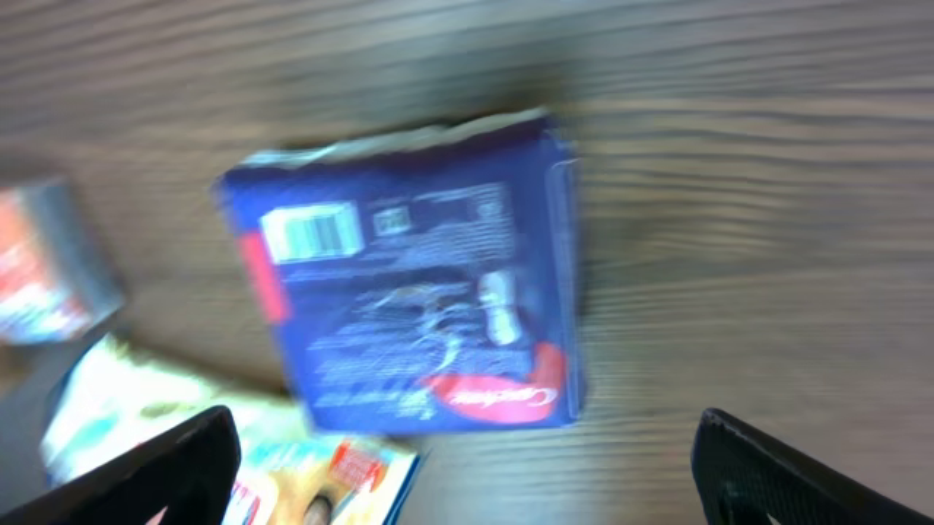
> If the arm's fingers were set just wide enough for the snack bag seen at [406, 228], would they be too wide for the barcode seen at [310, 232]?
yes
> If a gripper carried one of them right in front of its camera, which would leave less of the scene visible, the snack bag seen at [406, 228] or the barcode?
the snack bag
